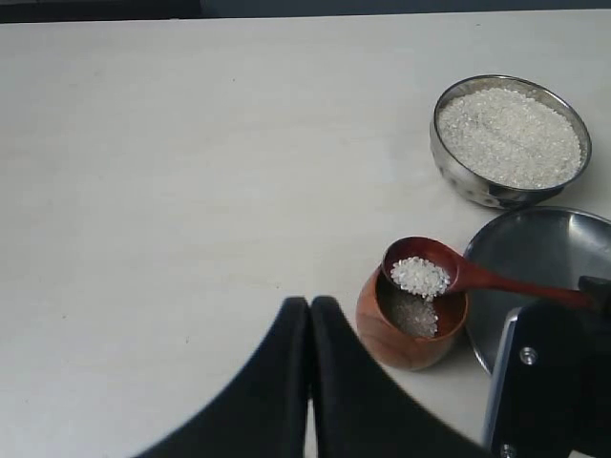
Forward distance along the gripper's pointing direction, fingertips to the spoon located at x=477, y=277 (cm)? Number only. 18.8
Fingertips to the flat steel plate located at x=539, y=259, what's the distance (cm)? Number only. 36.6
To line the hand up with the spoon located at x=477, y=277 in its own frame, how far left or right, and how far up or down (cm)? right by 11.8, down by 8.7
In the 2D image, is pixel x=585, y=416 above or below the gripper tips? below
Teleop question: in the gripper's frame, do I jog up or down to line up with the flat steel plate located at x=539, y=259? down
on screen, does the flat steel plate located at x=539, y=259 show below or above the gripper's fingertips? above
